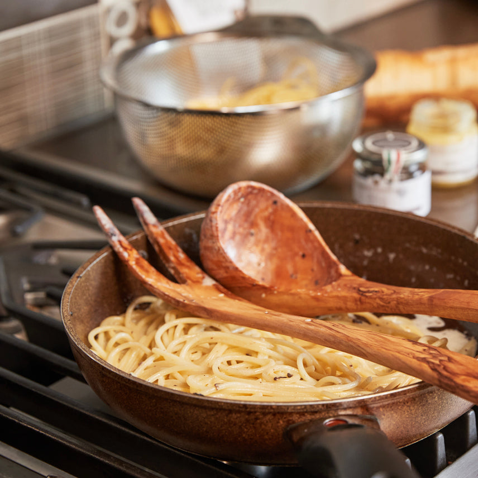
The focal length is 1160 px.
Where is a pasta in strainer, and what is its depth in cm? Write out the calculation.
Pixel: (267, 91)
Endpoints: (188, 106), (317, 78)
Apparent size = √((317 - 188)² + (106 - 78)²) = 132 px
True size ≈ 11.9 cm
Distance = focal length × true size / apparent size = 1160 × 11.9 / 132 = 104.6 cm
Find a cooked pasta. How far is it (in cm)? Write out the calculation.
Pixel: (249, 356)
Endpoints: (91, 344), (472, 353)
Apparent size = √((472 - 91)² + (353 - 344)²) = 381 px
True size ≈ 23.2 cm
Distance = focal length × true size / apparent size = 1160 × 23.2 / 381 = 70.6 cm
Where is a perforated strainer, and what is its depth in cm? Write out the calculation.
Pixel: (244, 128)
Endpoints: (118, 111), (363, 100)
Apparent size = √((363 - 118)² + (111 - 100)²) = 245 px
True size ≈ 19.7 cm
Distance = focal length × true size / apparent size = 1160 × 19.7 / 245 = 93.3 cm
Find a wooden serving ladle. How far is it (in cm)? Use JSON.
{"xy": [325, 285], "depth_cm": 75.2}
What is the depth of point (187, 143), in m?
0.89
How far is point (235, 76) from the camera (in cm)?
108.8
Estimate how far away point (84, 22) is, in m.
1.07
